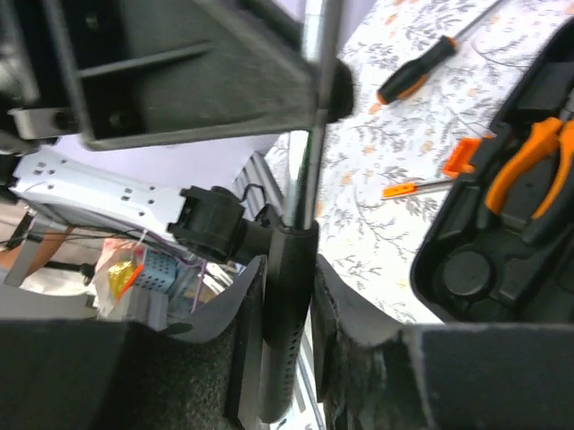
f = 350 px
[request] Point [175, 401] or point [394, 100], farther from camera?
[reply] Farther: point [394, 100]
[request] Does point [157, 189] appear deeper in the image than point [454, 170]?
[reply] yes
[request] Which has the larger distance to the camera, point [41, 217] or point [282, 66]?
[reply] Point [41, 217] is the farther one.
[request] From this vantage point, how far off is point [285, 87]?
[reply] It's about 8.0cm away.
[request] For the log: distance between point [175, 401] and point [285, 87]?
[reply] About 6.6cm apart.
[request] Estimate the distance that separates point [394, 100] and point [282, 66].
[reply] Around 38.3cm, point to point.
